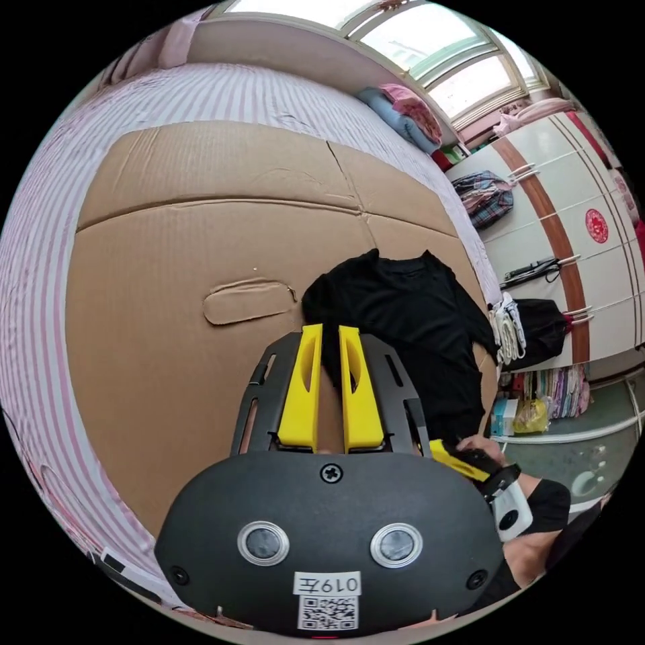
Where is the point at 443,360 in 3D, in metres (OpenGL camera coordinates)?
(0.320, -0.090, -0.444)

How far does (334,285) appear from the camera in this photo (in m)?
0.31

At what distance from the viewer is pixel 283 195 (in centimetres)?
30.4

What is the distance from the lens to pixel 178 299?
0.643 ft

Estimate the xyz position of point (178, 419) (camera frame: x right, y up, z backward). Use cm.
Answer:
(-17.4, -11.1, -16.9)

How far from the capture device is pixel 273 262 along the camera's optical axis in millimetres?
274

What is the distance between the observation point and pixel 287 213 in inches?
11.96

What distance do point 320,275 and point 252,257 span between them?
0.375 ft

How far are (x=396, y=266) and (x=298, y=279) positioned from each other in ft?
0.84

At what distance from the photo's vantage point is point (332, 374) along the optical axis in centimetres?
28.4

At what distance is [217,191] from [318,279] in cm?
23.5

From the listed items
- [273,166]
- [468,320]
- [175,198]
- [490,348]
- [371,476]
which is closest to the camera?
[371,476]

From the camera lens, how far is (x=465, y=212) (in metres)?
1.24

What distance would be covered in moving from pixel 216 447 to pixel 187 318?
164 millimetres

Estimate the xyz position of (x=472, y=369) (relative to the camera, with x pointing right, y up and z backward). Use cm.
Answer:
(51.8, -14.8, -53.0)

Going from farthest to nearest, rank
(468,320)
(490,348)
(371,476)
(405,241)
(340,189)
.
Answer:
(490,348) → (468,320) → (405,241) → (340,189) → (371,476)

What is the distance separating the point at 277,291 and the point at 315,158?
0.40 m

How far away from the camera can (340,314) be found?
29.5 centimetres

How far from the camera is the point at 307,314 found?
0.28 meters

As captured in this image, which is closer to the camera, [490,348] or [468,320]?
[468,320]

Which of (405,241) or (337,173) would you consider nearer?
(337,173)

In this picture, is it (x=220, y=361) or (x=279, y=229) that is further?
(x=279, y=229)

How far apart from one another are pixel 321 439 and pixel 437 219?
94.6cm
